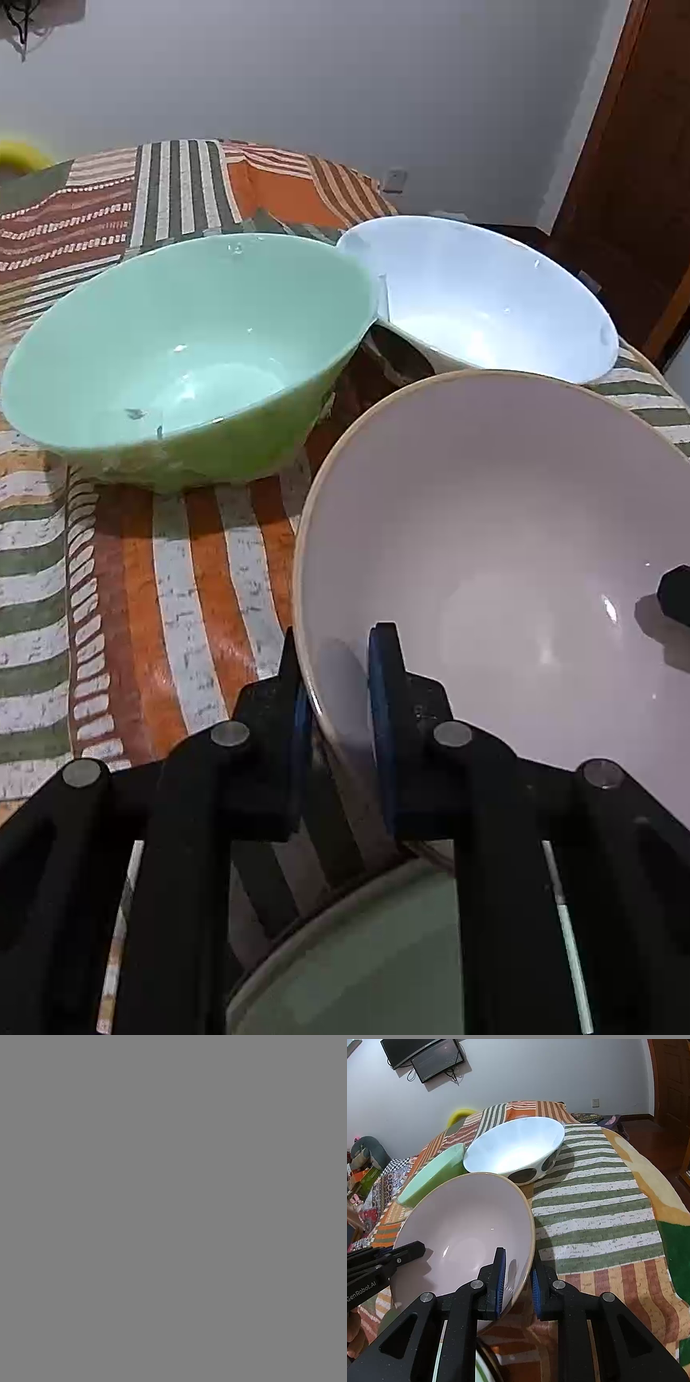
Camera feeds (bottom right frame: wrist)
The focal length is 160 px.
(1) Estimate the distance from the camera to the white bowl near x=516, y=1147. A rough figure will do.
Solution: 255 mm
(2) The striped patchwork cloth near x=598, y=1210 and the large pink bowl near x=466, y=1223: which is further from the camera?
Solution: the large pink bowl
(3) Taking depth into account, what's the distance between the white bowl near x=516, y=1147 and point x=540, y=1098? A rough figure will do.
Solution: 1298 mm
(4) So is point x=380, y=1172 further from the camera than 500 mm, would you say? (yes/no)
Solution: yes
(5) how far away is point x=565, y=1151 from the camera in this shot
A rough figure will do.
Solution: 223 mm
